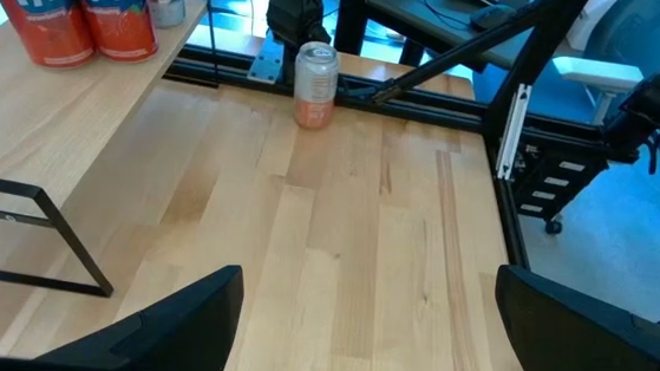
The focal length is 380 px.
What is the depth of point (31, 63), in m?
0.412
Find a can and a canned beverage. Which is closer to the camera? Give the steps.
Can: pixel (118, 17), depth: about 39.6 cm
Canned beverage: pixel (315, 88), depth: about 57.2 cm
Depths: 39.6 < 57.2
Closer: can
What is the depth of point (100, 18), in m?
0.396
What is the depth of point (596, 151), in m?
0.690
